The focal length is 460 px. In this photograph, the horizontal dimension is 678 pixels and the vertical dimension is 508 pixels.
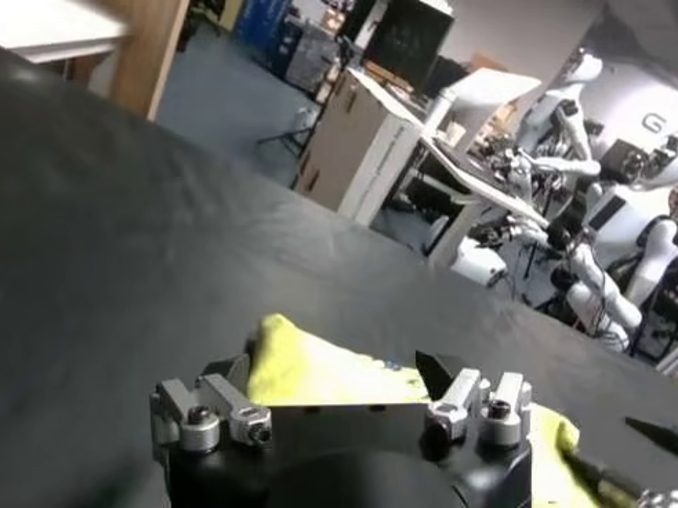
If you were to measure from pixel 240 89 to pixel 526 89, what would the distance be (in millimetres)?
2943

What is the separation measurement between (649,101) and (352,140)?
20.183 feet

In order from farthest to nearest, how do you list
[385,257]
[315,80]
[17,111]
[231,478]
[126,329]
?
1. [315,80]
2. [385,257]
3. [17,111]
4. [126,329]
5. [231,478]

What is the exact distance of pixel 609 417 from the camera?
0.542 metres

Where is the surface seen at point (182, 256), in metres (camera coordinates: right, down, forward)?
(-0.132, 0.002, 0.377)

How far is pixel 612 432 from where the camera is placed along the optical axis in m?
0.517

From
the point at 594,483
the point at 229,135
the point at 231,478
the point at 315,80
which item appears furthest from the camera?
the point at 315,80

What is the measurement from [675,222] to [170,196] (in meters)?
1.936

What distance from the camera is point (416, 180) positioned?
414.8 centimetres

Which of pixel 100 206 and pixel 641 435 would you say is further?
pixel 641 435

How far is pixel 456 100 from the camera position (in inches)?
106.00

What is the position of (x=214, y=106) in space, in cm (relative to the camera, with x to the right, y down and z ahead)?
(-99.0, -116.5, 354.9)

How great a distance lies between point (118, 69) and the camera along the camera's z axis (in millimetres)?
1045

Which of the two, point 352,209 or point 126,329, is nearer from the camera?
point 126,329

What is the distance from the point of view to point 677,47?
18.448 feet

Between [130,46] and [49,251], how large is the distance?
0.907 metres

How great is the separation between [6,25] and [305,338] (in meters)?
0.678

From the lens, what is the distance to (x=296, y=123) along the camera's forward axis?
3957 millimetres

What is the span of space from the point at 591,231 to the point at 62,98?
2005 mm

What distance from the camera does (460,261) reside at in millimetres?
2910

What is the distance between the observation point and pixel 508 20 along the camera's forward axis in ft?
21.839

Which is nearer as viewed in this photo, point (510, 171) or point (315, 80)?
point (510, 171)

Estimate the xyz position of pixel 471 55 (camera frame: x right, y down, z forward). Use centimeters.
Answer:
(200.4, -300.6, 697.6)
